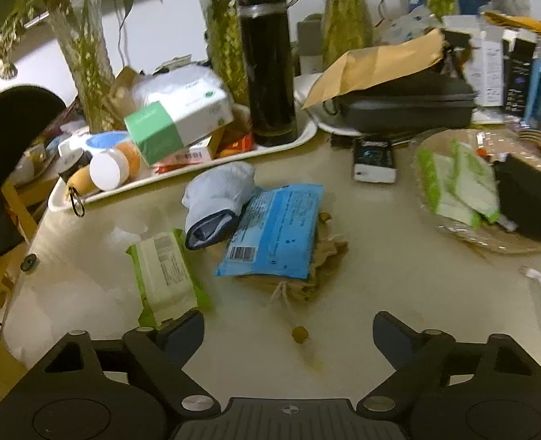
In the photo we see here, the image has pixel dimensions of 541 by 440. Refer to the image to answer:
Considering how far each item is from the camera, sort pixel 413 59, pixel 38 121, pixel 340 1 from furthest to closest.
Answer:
pixel 340 1 → pixel 413 59 → pixel 38 121

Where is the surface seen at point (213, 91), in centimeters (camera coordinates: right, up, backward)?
(-7.2, 16.1, -36.0)

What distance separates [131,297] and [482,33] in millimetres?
622

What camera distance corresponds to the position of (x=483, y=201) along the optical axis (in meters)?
0.241

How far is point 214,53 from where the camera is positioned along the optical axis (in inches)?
17.80

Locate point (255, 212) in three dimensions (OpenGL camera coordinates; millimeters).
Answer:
(-13, 7, -286)

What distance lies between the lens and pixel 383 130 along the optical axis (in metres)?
0.364

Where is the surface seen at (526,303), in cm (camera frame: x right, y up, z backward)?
(21.8, -6.8, -19.1)

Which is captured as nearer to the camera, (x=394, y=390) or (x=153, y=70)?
(x=394, y=390)

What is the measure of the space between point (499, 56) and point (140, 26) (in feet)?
3.189

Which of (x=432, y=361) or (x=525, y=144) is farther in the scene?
(x=525, y=144)

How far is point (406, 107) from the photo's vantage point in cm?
34.0

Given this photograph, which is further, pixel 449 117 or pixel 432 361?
pixel 449 117

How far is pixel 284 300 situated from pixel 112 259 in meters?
0.189

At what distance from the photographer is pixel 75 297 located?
266 millimetres

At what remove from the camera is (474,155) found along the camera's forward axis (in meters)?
0.284

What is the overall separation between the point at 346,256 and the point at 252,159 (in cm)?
19.1

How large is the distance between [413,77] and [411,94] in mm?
56

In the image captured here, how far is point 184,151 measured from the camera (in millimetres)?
379

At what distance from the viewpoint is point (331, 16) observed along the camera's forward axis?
465 millimetres

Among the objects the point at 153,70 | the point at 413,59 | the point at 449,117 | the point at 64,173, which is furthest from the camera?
the point at 153,70

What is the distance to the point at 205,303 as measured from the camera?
0.236 m

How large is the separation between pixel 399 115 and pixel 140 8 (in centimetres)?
88.9
